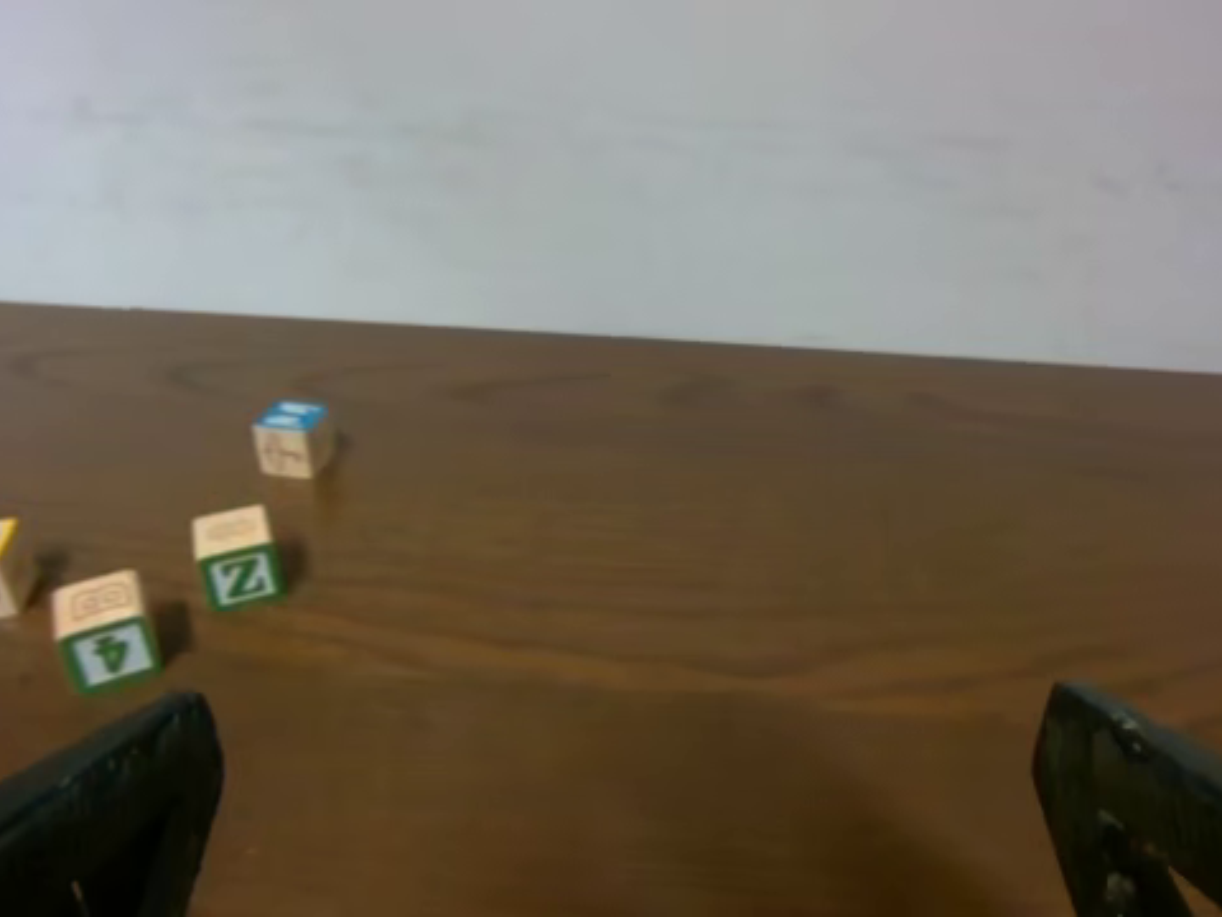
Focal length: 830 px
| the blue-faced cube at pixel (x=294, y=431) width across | 3.9 cm |
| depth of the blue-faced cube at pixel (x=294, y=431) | 42.3 cm |
